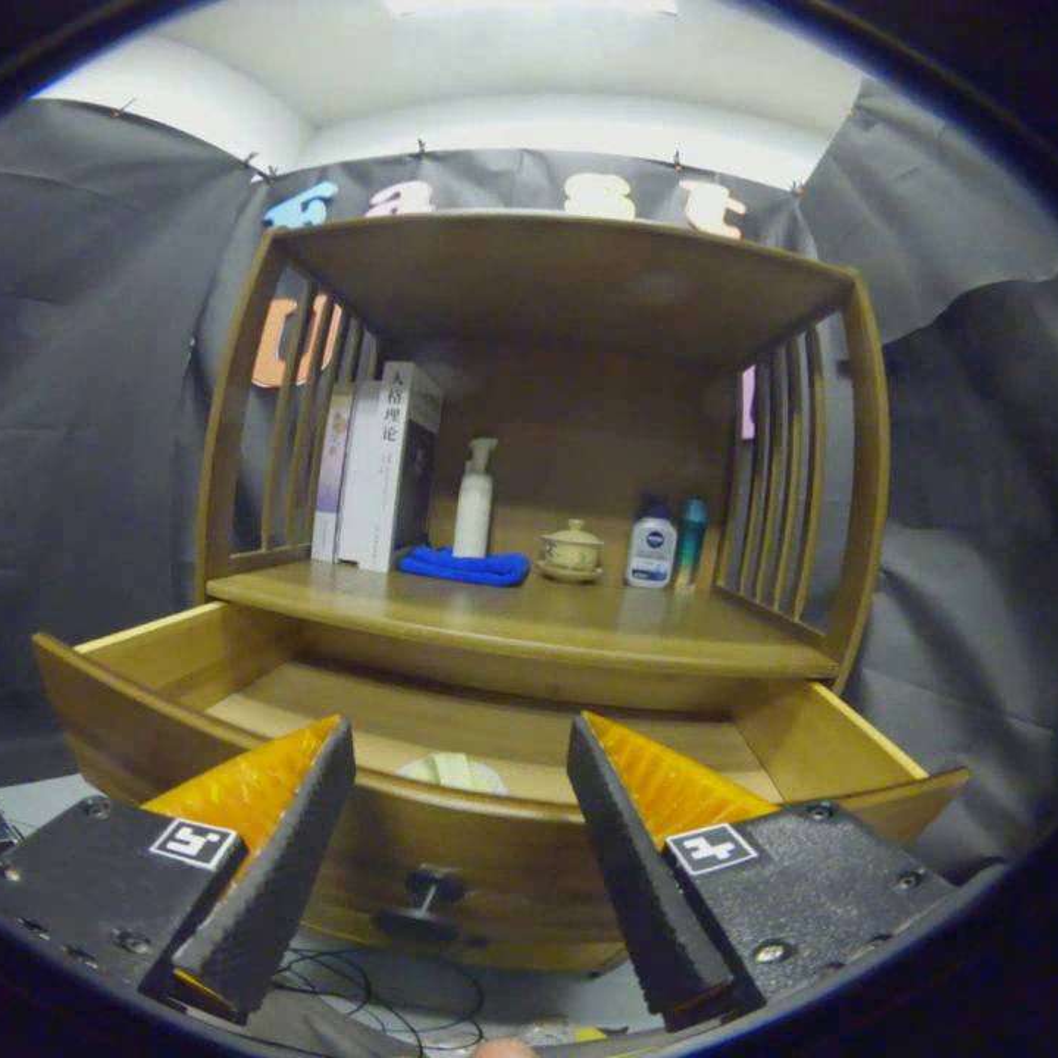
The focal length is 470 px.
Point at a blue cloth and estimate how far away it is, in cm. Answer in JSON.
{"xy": [498, 570], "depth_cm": 52.4}
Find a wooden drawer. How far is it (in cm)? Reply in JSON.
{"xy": [185, 688], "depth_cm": 31.2}
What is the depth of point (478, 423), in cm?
66.7
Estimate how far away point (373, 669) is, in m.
0.494
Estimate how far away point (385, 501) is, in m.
0.526
